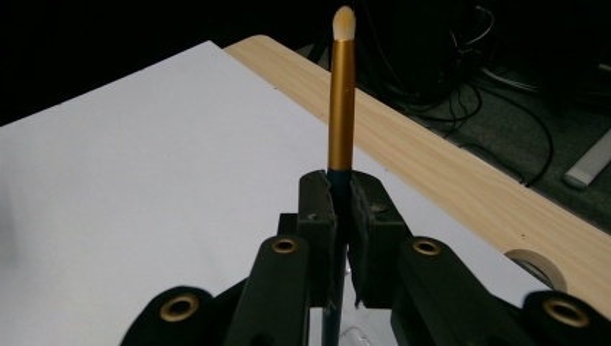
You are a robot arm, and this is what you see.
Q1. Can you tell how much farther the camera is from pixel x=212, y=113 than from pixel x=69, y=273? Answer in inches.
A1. 5.1 inches.

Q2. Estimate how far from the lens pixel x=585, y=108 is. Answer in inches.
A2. 53.1 inches.

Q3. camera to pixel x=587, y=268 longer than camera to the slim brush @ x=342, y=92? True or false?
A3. True.

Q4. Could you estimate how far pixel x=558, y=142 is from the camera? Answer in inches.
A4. 49.0 inches.

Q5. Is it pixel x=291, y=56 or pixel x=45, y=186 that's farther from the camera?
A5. Pixel x=291, y=56.

